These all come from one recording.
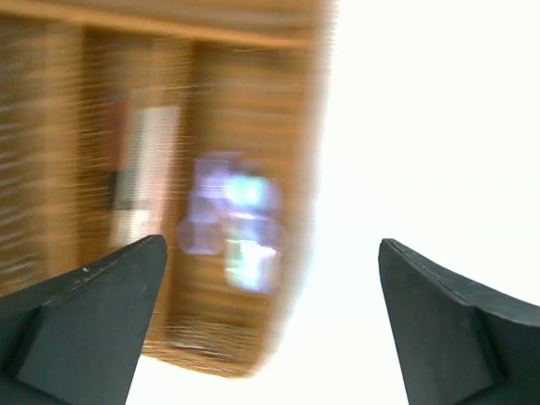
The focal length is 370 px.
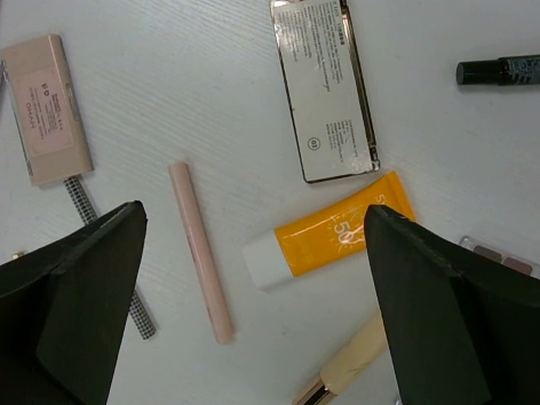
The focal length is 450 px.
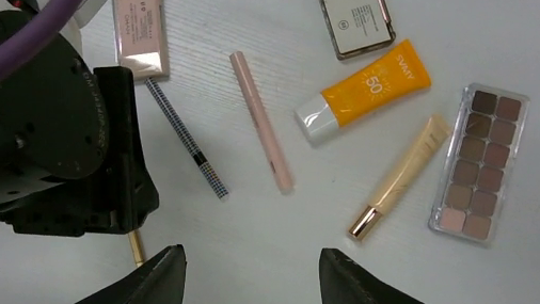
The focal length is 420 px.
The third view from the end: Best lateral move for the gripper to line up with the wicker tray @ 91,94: left.
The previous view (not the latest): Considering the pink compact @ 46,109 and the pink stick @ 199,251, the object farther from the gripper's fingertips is the pink compact.
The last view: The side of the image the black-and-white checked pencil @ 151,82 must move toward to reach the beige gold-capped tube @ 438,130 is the right.
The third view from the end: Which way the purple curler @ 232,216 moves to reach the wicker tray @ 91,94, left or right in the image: left.
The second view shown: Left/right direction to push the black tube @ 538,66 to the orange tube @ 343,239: left.
